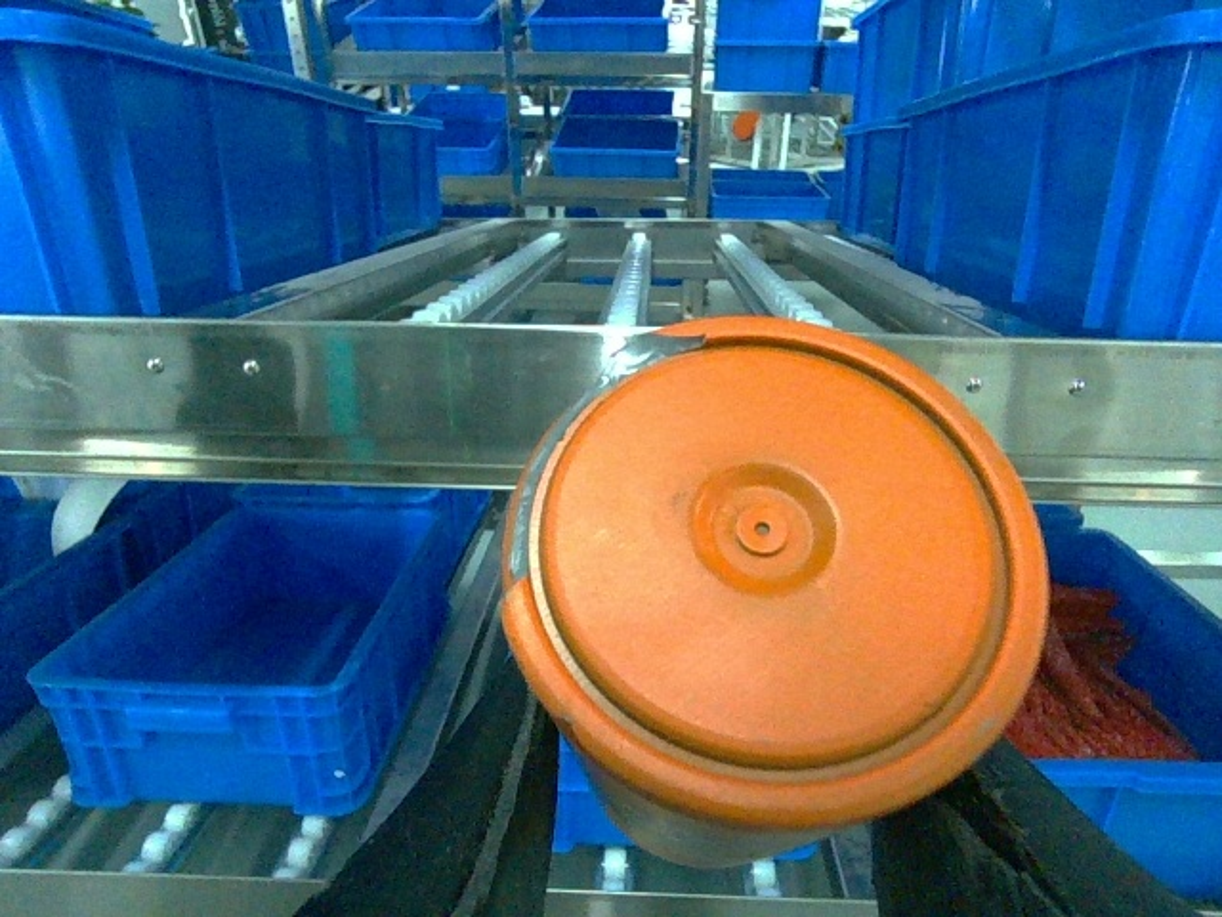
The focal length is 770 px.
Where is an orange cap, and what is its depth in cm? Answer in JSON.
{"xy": [764, 574], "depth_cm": 6.5}
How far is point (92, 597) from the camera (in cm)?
103.5
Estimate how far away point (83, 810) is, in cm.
80.6
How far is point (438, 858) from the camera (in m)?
0.06
